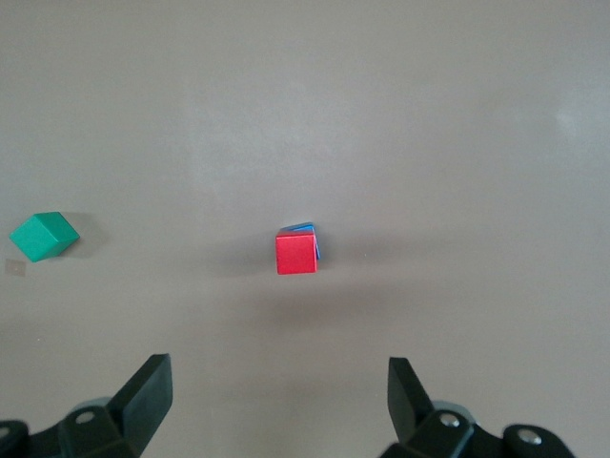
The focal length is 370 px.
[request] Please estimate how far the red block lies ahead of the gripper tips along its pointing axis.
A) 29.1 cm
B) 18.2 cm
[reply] A
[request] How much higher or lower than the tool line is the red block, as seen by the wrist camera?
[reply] 0.5 cm up.
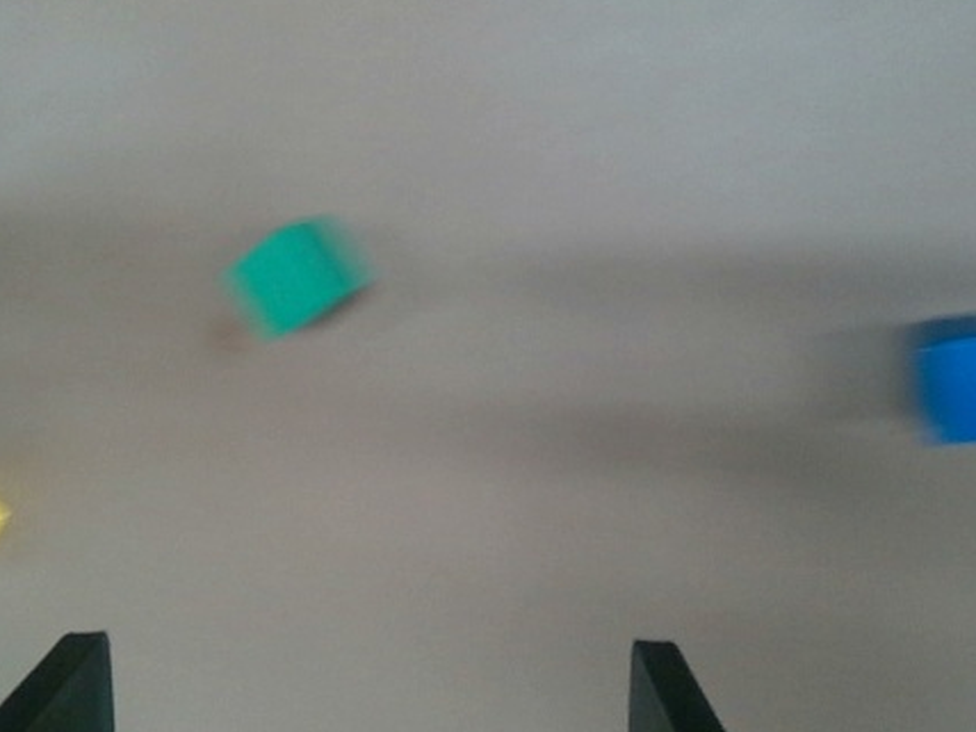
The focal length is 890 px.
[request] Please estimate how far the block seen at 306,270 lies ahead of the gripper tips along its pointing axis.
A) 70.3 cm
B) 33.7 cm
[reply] B
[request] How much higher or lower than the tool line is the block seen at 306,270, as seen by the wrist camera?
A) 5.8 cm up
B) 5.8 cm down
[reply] A
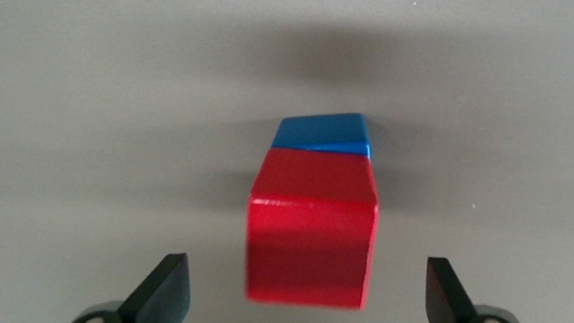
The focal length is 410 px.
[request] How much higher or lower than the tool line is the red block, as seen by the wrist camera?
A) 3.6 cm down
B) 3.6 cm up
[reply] B
